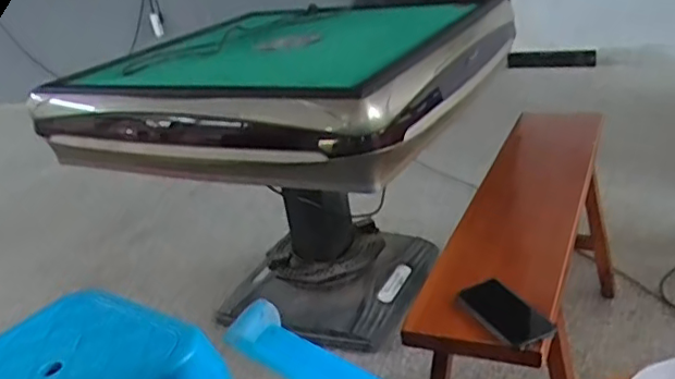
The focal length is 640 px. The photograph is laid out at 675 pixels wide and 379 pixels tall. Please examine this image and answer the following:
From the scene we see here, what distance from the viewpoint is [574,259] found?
1.712m

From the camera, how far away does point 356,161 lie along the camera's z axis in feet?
3.939

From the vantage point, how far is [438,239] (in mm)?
2618

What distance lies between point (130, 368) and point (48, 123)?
39.80 inches

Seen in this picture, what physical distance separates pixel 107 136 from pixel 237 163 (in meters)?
0.403

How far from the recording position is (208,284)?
204.0 cm

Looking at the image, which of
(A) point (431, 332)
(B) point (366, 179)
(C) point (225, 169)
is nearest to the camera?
(A) point (431, 332)

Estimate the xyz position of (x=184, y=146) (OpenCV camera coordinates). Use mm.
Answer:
(-328, -92, 1383)

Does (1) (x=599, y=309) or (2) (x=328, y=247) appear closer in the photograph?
(1) (x=599, y=309)

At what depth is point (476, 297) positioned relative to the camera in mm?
995

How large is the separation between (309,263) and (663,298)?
3.181ft

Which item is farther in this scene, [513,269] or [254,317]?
[513,269]

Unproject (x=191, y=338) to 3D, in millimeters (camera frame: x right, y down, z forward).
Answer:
(-170, 172, 742)

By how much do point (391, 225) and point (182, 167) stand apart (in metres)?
1.214

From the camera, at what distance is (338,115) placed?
3.826 feet

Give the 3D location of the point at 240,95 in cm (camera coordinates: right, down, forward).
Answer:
(-19.8, -19.2, 130.9)

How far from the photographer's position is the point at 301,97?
3.957 feet

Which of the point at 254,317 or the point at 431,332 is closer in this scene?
the point at 254,317

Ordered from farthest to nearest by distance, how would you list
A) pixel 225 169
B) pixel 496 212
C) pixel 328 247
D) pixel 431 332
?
pixel 328 247
pixel 496 212
pixel 225 169
pixel 431 332

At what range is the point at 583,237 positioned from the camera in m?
1.661

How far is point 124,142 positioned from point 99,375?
0.851 m

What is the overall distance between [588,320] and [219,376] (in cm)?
109.3

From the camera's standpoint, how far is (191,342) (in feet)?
2.422
